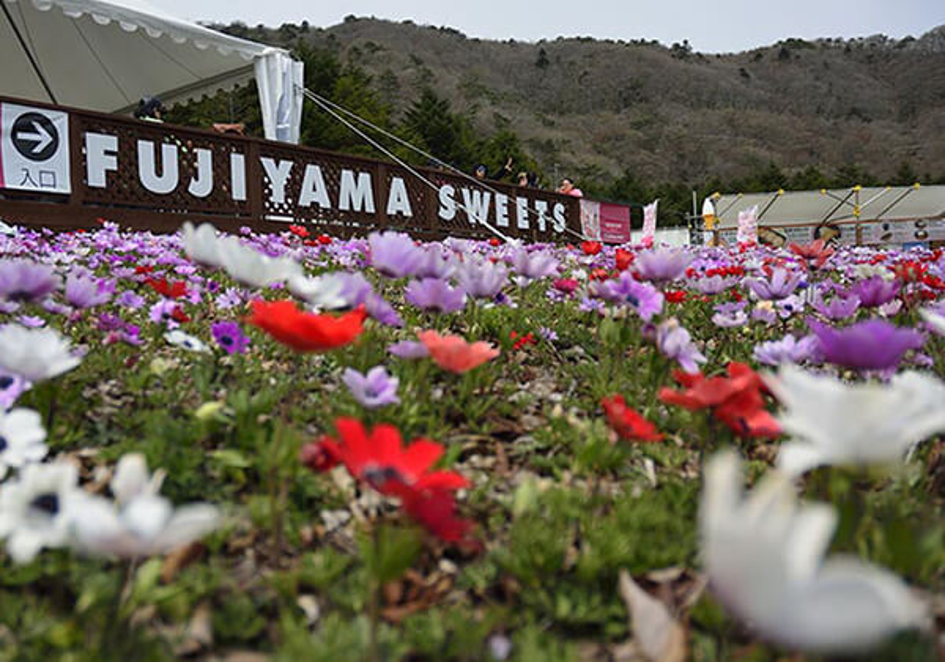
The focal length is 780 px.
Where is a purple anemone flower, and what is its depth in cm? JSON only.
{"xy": [865, 344], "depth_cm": 48.6}
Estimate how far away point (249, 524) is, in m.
0.536
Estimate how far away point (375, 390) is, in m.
0.565
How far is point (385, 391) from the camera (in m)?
0.562
